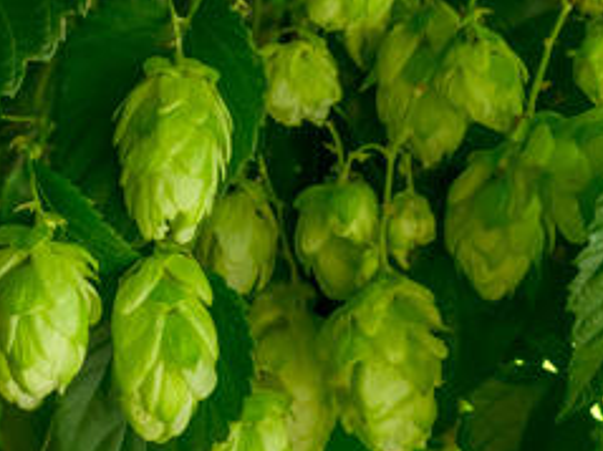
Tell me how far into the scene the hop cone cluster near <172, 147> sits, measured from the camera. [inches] Roughly 20.8 inches from the viewpoint.
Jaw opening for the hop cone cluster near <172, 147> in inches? roughly 0.8 inches
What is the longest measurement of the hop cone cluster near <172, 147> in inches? My estimate is 1.3 inches.
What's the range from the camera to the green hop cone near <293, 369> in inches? The camera is 23.8 inches from the green hop cone near <293, 369>.
